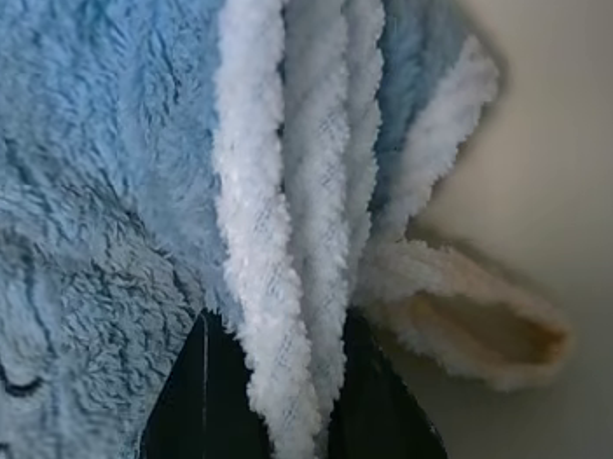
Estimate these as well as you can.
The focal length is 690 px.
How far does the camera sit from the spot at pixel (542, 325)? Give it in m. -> It's roughly 0.128 m from the lens.
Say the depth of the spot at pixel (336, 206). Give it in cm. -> Depth: 9.8 cm.
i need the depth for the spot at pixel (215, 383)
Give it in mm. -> The camera is 89 mm from the spot at pixel (215, 383).
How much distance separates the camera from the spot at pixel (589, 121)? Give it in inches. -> Somewhere near 6.0 in.
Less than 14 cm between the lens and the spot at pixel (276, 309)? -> Yep
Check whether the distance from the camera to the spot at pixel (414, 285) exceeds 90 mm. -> Yep
